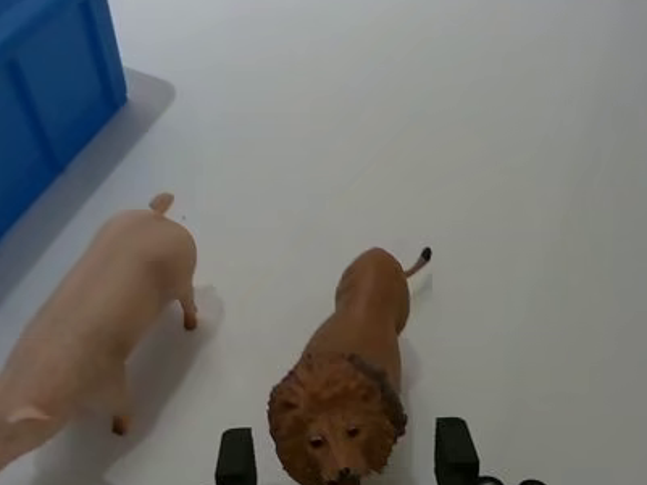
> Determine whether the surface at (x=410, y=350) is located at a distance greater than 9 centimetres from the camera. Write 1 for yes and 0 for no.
1
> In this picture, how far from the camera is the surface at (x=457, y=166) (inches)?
In camera coordinates, the surface at (x=457, y=166) has a depth of 11.4 inches.
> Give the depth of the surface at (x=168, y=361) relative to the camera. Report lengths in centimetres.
In this image, the depth of the surface at (x=168, y=361) is roughly 21.7 centimetres.
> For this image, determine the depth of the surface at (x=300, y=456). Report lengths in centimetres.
Relative to the camera, the surface at (x=300, y=456) sits at a depth of 14.8 centimetres.
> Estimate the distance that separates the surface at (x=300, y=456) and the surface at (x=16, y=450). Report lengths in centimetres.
A string stretched from the surface at (x=300, y=456) to the surface at (x=16, y=450) would measure 7.5 centimetres.
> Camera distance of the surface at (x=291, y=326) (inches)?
From where the picture was taken, the surface at (x=291, y=326) is about 9.0 inches away.
